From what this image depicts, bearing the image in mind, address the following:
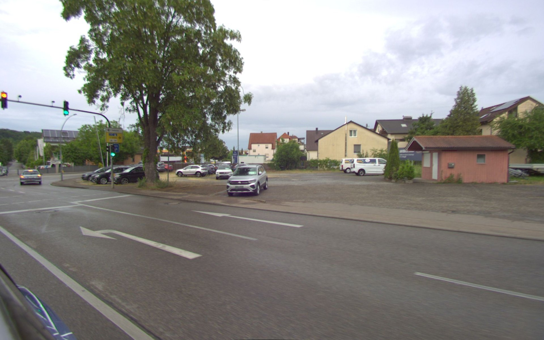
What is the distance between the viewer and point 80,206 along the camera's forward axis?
12251 mm

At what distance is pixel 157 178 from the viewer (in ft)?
68.7

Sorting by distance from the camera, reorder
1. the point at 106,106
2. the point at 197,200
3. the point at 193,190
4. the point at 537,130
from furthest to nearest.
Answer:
1. the point at 537,130
2. the point at 106,106
3. the point at 193,190
4. the point at 197,200

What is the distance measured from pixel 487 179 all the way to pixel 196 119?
20.5 metres

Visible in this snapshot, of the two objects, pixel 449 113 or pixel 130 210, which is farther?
pixel 449 113

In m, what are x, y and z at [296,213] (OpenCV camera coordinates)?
(0.96, 1.43, 9.38)

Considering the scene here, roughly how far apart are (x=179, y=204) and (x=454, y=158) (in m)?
18.3

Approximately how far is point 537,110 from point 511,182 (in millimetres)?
28795

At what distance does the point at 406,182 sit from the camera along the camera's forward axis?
65.1ft

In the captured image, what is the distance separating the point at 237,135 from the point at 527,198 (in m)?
27.6

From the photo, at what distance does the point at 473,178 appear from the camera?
19287 mm

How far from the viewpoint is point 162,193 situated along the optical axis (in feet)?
56.3

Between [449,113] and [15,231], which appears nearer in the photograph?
[15,231]

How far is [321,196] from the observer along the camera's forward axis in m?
14.3

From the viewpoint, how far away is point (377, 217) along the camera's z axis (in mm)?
8007

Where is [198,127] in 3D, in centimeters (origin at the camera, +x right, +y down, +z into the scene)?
(-462, -266, 1884)

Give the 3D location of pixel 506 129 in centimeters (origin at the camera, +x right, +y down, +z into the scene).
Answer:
(3293, -531, 3907)

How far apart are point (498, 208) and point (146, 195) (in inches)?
648

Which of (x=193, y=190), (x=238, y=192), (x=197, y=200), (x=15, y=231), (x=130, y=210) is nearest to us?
(x=15, y=231)

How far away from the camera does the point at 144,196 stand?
16.1m

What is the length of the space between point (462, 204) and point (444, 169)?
1017 centimetres

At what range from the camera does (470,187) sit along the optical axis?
16.2 meters

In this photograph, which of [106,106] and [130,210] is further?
[106,106]
